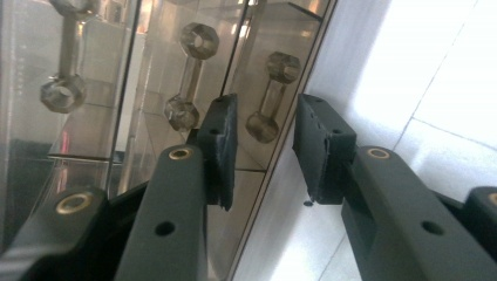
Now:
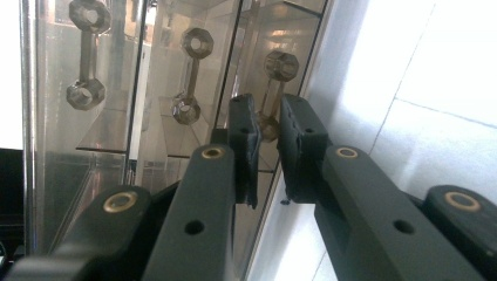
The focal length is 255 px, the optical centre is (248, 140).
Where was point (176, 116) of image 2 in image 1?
[172, 121]
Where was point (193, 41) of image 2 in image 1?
[197, 39]
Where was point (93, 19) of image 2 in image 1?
[77, 3]
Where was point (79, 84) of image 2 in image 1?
[56, 82]
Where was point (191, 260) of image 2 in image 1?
on the gripper
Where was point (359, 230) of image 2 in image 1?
on the gripper
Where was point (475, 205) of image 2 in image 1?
out of view
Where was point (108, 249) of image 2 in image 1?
on the gripper
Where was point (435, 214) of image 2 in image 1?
on the gripper
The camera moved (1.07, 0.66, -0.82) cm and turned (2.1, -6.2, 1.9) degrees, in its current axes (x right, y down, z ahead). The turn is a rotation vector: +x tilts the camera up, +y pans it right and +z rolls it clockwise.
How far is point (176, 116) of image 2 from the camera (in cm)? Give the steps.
Same point in image 1: (172, 121)
Lens distortion: small
With the camera's turn undone = (172, 121) rotated by (-2.1, 6.2, -1.9) degrees = (201, 133)
Parallax in x = 201 − 176 = 25 px
Pixels from centre = 201 − 248 = -47 px
Depth = (focal length × move right − pixels from centre × move ahead) / parallax = (255 × 1.07 − (-47) × (-0.82)) / 25 = (272.85 − 38.54) / 25 = 234.31 / 25 = 9.4 cm
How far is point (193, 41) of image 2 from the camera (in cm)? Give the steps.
Same point in image 1: (197, 39)
Lens distortion: small
With the camera's turn undone = (197, 39) rotated by (-2.1, 6.2, -1.9) degrees = (223, 52)
Parallax in x = 223 − 193 = 30 px
Pixels from centre = 223 − 248 = -25 px
Depth = (focal length × move right − pixels from centre × move ahead) / parallax = (255 × 1.07 − (-25) × (-0.82)) / 30 = (272.85 − 20.5) / 30 = 252.35 / 30 = 8.4 cm
